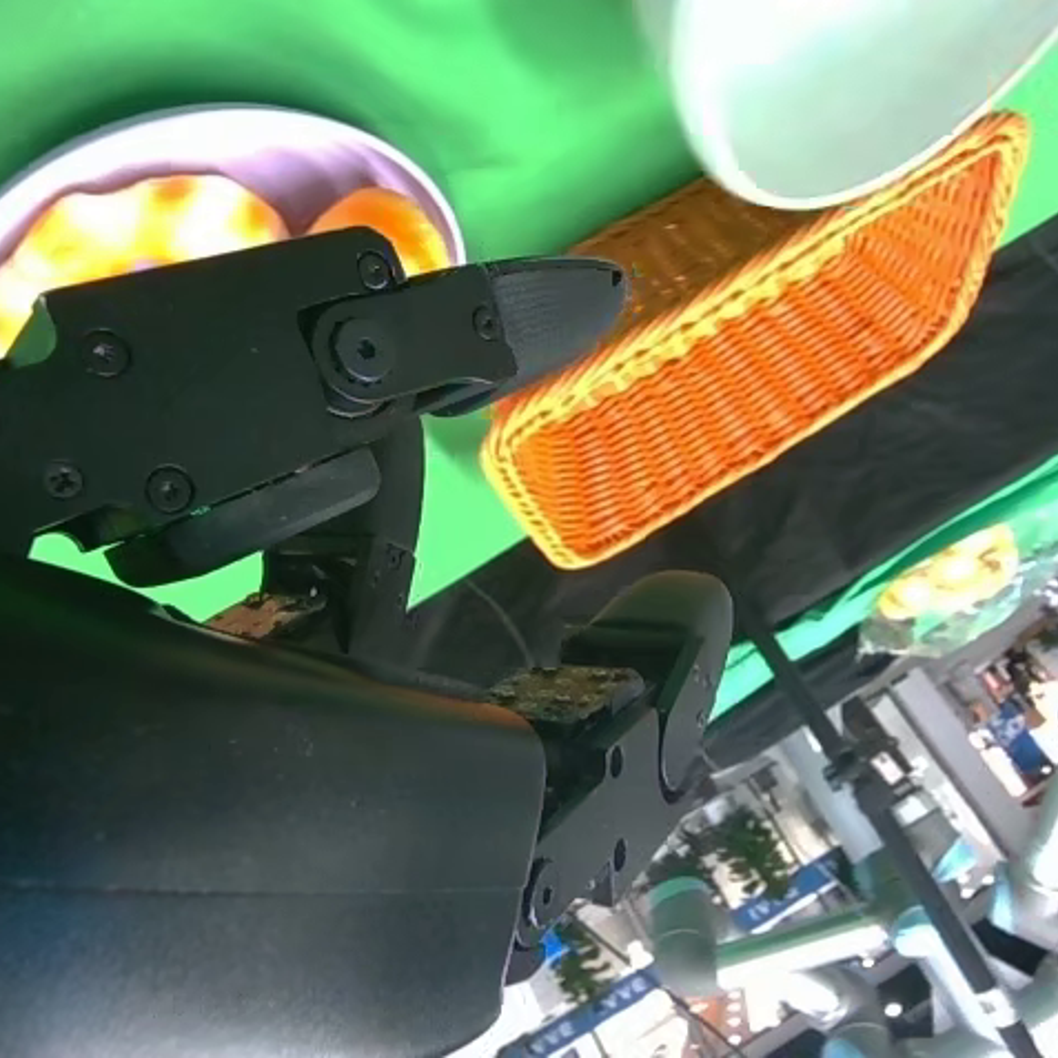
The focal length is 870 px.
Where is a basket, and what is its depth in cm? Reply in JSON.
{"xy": [770, 320], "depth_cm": 54.8}
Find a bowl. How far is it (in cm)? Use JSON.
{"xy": [298, 158], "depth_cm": 30.7}
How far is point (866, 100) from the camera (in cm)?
34.0
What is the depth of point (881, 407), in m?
1.008
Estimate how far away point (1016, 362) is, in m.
1.002
